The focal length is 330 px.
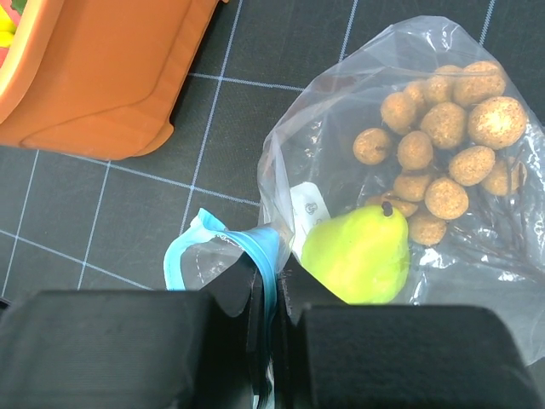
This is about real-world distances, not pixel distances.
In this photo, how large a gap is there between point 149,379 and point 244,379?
0.129 feet

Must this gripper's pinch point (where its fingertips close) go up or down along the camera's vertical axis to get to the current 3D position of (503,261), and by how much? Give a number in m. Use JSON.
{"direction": "down", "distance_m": 0.024}

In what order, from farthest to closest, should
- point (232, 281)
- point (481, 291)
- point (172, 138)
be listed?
point (172, 138)
point (481, 291)
point (232, 281)

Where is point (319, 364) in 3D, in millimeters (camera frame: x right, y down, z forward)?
(4, 15, 30)

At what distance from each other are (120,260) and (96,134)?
0.14 meters

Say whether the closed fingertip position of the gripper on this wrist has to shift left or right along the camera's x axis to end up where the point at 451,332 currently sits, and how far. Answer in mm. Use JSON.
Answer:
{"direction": "right", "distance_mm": 20}

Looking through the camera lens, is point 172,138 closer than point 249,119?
No

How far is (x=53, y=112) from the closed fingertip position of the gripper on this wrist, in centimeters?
16.2

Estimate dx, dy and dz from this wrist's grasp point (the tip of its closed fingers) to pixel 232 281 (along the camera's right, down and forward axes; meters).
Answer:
(-0.008, 0.003, -0.059)

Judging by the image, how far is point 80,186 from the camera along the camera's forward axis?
0.36 m

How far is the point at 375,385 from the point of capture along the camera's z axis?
29mm

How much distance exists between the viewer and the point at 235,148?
12.15 inches

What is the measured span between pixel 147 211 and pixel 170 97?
0.11 metres

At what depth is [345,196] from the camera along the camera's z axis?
0.27m

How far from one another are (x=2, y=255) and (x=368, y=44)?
1.496 feet

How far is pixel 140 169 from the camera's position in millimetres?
338

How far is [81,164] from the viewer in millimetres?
361

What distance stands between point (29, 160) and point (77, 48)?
0.26 metres

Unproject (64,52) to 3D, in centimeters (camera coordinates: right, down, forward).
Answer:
(-11.8, -8.6, 18.6)

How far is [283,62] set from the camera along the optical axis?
30.0cm

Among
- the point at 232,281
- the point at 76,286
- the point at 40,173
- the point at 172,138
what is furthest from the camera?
the point at 40,173

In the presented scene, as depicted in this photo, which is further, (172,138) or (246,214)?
(172,138)

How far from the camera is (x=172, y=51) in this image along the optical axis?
0.883 feet

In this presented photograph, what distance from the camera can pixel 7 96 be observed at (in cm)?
16.8

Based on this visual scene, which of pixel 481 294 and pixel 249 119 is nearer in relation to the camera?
pixel 481 294

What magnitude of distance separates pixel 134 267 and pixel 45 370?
330 millimetres

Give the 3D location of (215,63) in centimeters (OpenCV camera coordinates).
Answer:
(-5.6, -13.5, 32.0)
